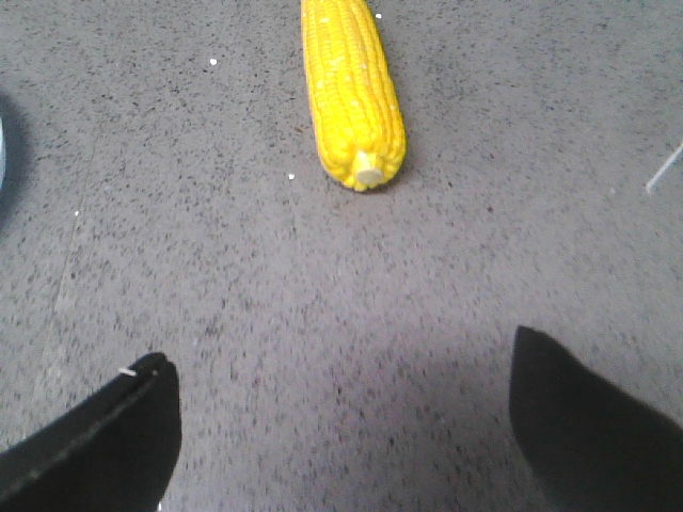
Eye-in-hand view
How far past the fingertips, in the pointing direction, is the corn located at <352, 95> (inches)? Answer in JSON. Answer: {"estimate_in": 7.7}
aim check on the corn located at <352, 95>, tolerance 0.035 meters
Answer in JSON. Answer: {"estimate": false}
